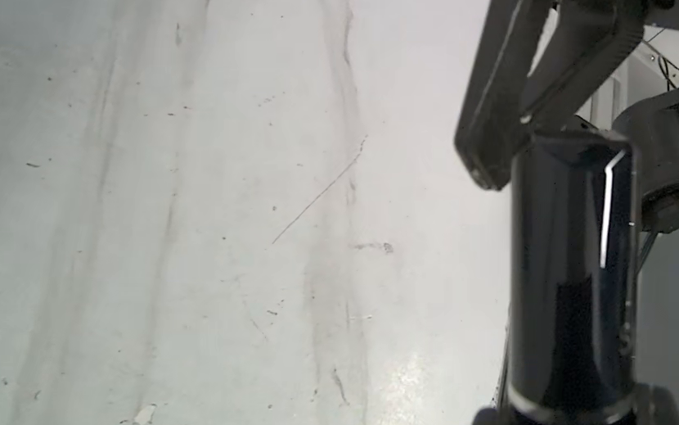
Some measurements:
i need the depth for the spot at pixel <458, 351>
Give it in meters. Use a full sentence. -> The spot at pixel <458, 351> appears at a camera distance of 0.382 m.
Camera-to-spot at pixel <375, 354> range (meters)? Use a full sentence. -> The depth of the spot at pixel <375, 354> is 0.364 m.
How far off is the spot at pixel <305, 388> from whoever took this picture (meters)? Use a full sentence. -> The spot at pixel <305, 388> lies at roughly 0.344 m from the camera.
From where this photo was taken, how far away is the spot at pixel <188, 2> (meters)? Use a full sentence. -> Looking through the camera, the spot at pixel <188, 2> is about 0.401 m away.
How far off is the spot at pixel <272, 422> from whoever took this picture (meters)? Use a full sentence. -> The spot at pixel <272, 422> has a depth from the camera of 0.333 m.
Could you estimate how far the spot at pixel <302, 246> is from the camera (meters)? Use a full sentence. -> The distance from the camera to the spot at pixel <302, 246> is 0.371 m.
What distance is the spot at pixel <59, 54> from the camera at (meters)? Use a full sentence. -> The distance between the lens and the spot at pixel <59, 54> is 0.363 m.
